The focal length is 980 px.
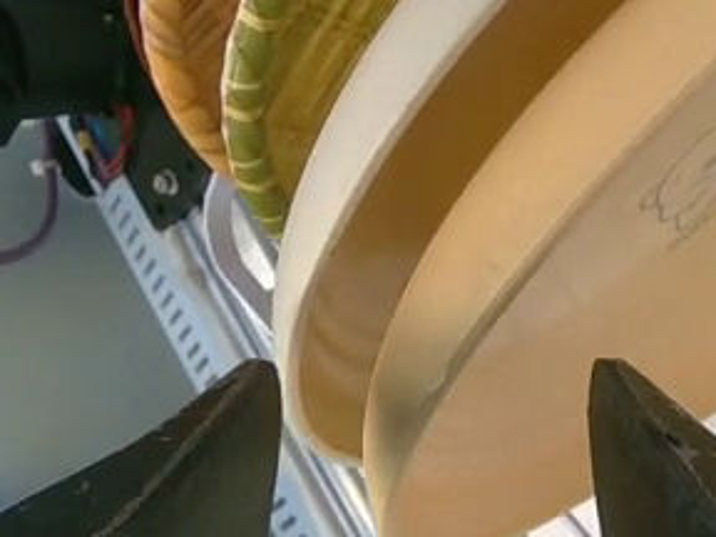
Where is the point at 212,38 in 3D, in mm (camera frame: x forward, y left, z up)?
(214, 31, 50)

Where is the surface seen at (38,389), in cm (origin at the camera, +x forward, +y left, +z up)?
(71.1, 22.3, -8.5)

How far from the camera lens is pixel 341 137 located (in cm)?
13.9

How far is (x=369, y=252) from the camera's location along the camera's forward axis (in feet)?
0.504

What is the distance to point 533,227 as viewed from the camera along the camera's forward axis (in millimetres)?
121

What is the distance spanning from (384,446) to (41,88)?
396 millimetres

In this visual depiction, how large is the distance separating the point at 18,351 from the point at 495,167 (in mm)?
651

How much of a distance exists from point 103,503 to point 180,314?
1.540 feet

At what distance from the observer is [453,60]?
12.7cm

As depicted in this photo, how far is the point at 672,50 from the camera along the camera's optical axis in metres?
0.115

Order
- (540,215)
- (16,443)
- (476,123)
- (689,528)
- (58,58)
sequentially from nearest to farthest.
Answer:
(689,528), (540,215), (476,123), (58,58), (16,443)

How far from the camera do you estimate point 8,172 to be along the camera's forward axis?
66.8 cm

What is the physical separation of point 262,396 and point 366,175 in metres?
0.034

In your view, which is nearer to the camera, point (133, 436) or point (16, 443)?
point (133, 436)

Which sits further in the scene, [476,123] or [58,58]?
[58,58]

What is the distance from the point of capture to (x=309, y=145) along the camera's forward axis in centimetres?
20.4

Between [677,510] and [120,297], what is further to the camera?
[120,297]

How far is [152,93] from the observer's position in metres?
0.516

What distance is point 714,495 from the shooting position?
0.297 feet

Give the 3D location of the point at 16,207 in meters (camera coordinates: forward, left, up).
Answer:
(0.674, 0.227, 0.041)

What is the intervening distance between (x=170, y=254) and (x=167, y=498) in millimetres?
462

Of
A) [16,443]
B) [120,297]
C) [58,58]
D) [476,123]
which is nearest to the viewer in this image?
[476,123]

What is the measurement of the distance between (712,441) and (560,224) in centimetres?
3.2
